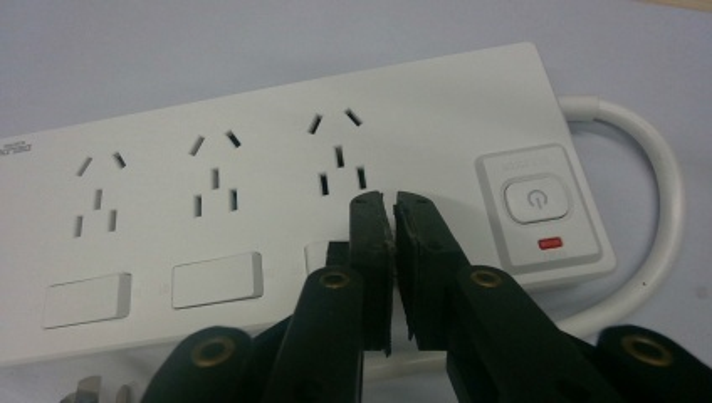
I'm wondering how far the long white plastic power strip at [277, 177] is from the surface at [148, 324]. Tell me briefly.
Looks like 2.4 inches.
Please report the distance between the lens and the long white plastic power strip at [277, 177]. Tell me briefly.
It's roughly 4.9 inches from the lens.
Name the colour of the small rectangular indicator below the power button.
Bright red
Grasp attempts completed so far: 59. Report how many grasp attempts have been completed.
So far, 59 grasp attempts have been completed.
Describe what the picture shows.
A dark robot gripper is positioned over a white power strip with several sockets, switches and a power button, lying on a pale surface.
The surface at [155, 36] — depth? Tell me briefly.
Estimated at 7.3 inches.
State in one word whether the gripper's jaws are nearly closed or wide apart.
Closed
